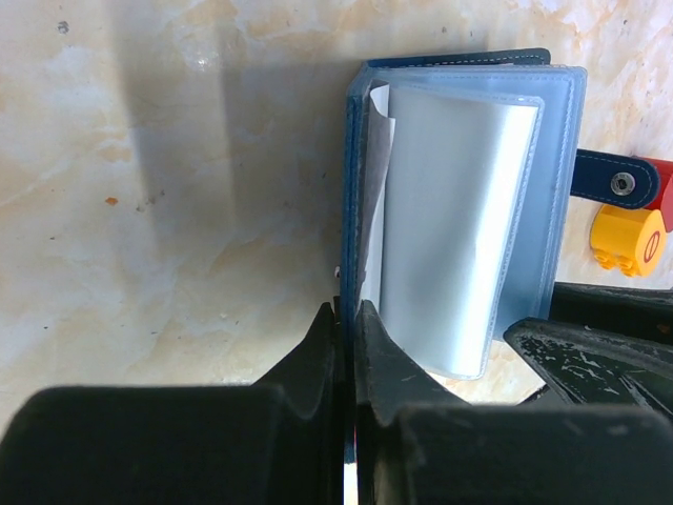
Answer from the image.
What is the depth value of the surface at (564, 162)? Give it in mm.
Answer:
The depth is 144 millimeters.
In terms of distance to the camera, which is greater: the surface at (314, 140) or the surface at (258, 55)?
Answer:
The surface at (314, 140) is deeper.
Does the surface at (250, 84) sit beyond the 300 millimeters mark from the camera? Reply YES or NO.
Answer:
NO
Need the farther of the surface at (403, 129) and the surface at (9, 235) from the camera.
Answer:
My answer is the surface at (403, 129).
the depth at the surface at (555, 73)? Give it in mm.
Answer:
It's roughly 137 millimeters from the lens.
